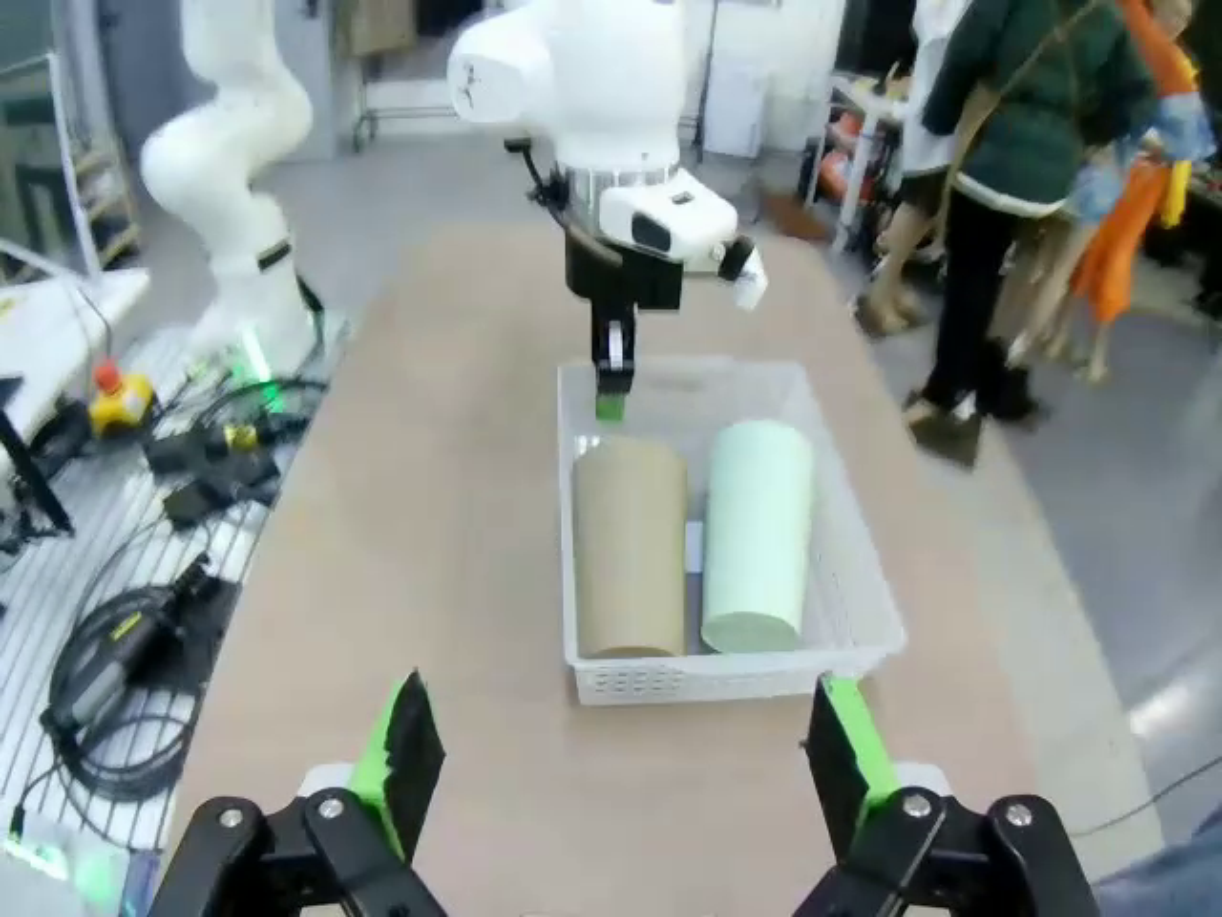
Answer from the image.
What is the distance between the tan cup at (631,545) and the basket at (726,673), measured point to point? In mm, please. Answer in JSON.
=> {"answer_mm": 101}
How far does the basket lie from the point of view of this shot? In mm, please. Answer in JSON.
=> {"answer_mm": 397}
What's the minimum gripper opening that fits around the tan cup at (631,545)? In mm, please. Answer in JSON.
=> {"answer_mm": 73}
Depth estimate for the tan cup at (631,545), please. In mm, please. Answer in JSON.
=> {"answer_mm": 439}
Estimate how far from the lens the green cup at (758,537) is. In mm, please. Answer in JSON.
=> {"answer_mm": 447}
